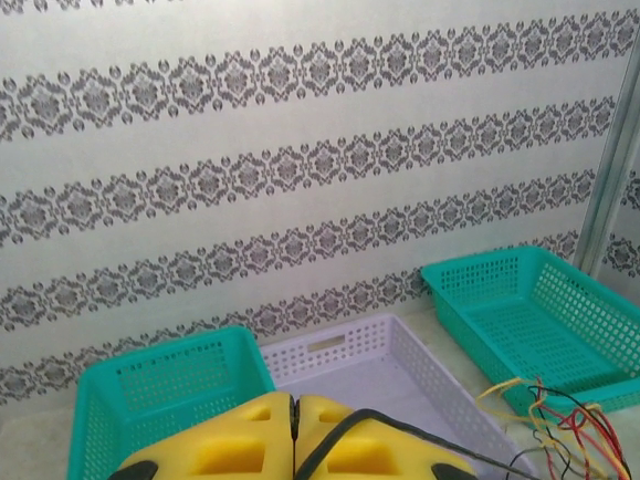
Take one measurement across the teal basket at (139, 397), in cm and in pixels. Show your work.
Physical size: about 28.7 cm
Edges: (69, 452), (251, 333)
Apparent size = sqrt((251 - 69)^2 + (452 - 333)^2) = 217 px
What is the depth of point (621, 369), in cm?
68.2
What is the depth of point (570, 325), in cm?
77.1
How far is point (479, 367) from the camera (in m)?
0.715
